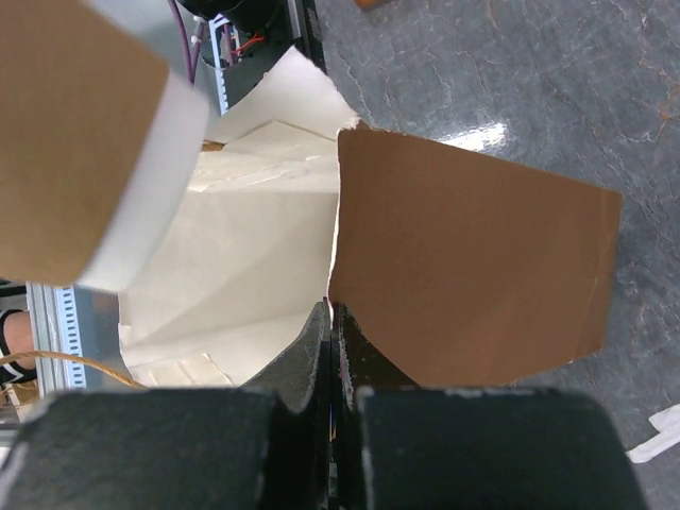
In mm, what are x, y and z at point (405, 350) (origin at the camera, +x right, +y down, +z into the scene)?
(27, 37, 165)

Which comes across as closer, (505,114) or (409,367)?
(409,367)

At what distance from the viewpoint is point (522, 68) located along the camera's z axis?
0.394m

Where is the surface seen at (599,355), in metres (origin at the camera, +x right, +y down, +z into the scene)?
(0.237, 0.090, 0.372)

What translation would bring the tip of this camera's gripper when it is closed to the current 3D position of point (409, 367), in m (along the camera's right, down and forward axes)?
(0.031, 0.024, 0.020)

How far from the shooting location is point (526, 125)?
0.394 metres

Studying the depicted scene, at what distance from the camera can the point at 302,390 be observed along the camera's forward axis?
0.076 meters

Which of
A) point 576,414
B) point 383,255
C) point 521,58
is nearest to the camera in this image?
point 576,414

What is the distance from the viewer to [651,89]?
353 mm

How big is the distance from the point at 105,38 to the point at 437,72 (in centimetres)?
40.9

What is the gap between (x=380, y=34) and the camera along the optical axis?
45.0 centimetres

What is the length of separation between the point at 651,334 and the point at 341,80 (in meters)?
0.396

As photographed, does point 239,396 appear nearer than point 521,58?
Yes

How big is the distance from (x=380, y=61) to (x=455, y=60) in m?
0.080

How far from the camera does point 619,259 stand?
365 millimetres

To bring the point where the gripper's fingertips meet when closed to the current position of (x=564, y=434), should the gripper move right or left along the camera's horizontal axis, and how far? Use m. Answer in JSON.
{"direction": "right", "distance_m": 0.020}

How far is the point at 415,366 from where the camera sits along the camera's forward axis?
17.1 centimetres

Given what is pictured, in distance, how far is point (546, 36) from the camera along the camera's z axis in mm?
385

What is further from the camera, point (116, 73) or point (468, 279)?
point (468, 279)

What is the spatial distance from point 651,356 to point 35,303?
2.854 feet

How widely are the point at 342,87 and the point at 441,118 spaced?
122 millimetres

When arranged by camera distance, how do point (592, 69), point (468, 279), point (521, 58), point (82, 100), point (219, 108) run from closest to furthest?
point (82, 100), point (468, 279), point (592, 69), point (521, 58), point (219, 108)

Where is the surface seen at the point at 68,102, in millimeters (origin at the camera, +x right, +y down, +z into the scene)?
(-47, -27, 72)

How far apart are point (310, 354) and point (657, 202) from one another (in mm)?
386

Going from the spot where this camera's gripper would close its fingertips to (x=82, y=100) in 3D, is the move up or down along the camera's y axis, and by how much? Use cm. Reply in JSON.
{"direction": "up", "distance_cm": 4.8}

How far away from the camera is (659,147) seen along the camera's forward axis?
352 mm

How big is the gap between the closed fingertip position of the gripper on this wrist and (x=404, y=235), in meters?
0.040
